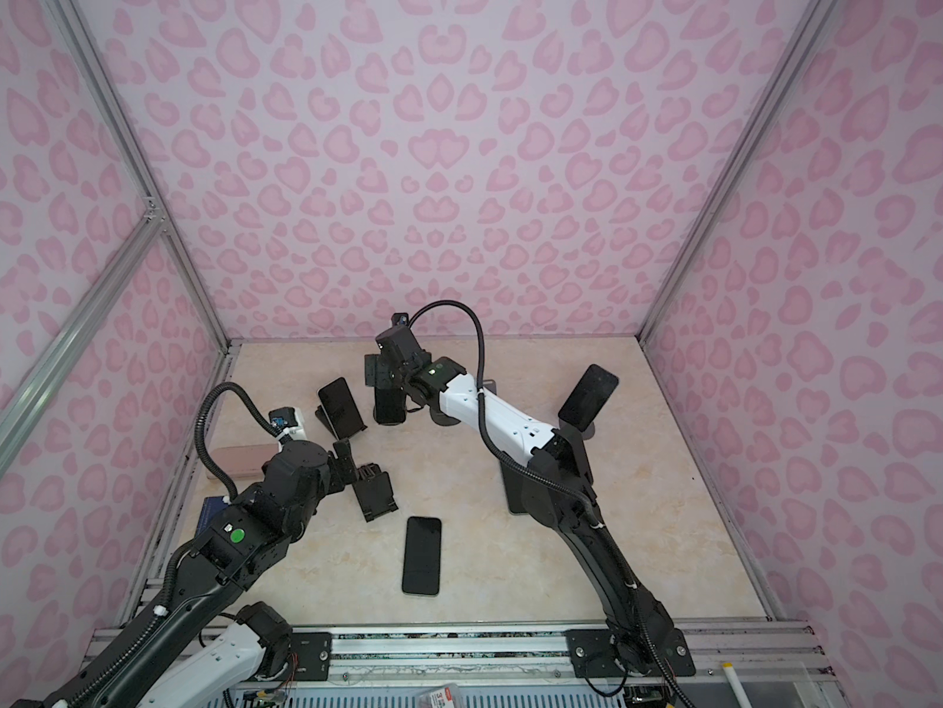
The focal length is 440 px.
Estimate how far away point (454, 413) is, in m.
0.70
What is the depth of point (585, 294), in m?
1.16
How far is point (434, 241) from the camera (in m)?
1.04
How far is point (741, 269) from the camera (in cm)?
92.5
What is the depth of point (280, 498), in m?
0.52
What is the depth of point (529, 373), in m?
1.16
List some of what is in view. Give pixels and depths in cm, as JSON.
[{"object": "teal-edged phone on round stand", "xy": [421, 556], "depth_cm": 84.9}, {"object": "black folding stand, front", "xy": [373, 504], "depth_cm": 89.5}]
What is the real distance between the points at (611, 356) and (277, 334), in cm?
93.1
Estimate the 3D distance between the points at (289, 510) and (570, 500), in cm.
38.0
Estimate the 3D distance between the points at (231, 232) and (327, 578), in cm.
77.2
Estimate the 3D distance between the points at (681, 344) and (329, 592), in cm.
101.5
